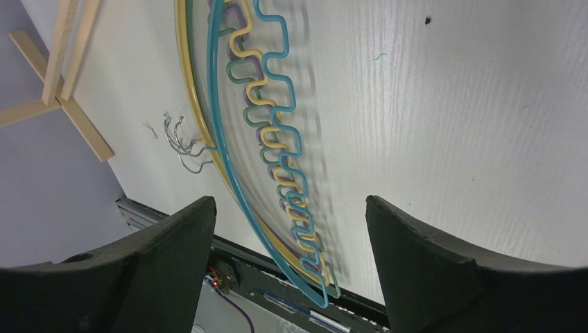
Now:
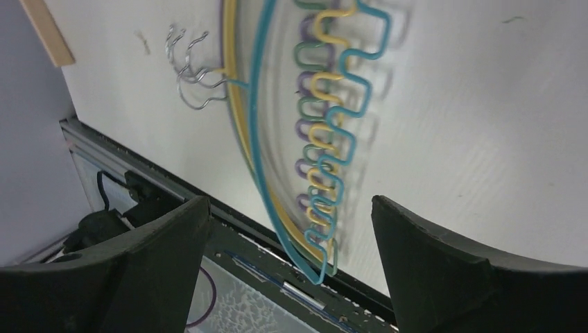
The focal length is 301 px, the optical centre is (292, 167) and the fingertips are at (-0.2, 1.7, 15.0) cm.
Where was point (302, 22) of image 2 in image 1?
[243, 93]
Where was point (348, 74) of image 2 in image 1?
[281, 125]
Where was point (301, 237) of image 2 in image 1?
[298, 264]
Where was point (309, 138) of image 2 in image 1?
[276, 179]
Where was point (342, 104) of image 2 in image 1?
[289, 148]
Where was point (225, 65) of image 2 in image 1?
[199, 138]
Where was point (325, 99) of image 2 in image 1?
[273, 148]
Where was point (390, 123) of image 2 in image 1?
[331, 155]
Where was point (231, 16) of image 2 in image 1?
[193, 102]
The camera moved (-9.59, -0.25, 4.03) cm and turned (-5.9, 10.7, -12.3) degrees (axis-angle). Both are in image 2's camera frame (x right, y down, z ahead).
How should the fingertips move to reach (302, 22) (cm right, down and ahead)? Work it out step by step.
Match in image 1: (243, 93)
Lens distortion: small
Without the rotation = (243, 93) rotated by (5.9, -10.7, 12.3) degrees = (203, 39)
Disparity in x = 203 - 302 = -99 px
Pixels from centre = 203 - 292 = -89 px
Depth = (focal length × move right - pixels from centre × move ahead) / disparity = (301 × (-9.59) - (-89) × 4.03) / (-99) = (-2886.59 - (-358.67)) / (-99) = -2527.92 / (-99) = 25.5 cm
Right of the camera = (x - centre x) × depth / focal length = (302 - 292) × 25.5 / 301 = 0.8 cm
Down from the camera = (y - centre y) × depth / focal length = (22 - 167) × 25.5 / 301 = -12.3 cm
Offset = (right, down, depth) - fingertips = (0.8, -12.3, 25.5) - (-0.2, 1.7, 15.0) = (1.0, -14.0, 10.5) cm
Between the fingers? no
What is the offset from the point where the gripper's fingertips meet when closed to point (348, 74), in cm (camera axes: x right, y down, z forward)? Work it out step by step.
Match in image 1: (281, 125)
Lens distortion: small
Without the rotation = (281, 125) rotated by (5.9, -10.7, 12.3) degrees = (236, 84)
Disparity in x = 236 - 348 = -112 px
Pixels from centre = 236 - 292 = -56 px
Depth = (focal length × move right - pixels from centre × move ahead) / disparity = (301 × (-9.59) - (-56) × 4.03) / (-112) = (-2886.59 - (-225.68)) / (-112) = -2660.91 / (-112) = 23.8 cm
Right of the camera = (x - centre x) × depth / focal length = (348 - 292) × 23.8 / 301 = 4.4 cm
Down from the camera = (y - centre y) × depth / focal length = (74 - 167) × 23.8 / 301 = -7.4 cm
Offset = (right, down, depth) - fingertips = (4.4, -7.4, 23.8) - (-0.2, 1.7, 15.0) = (4.6, -9.1, 8.8) cm
Between the fingers? no
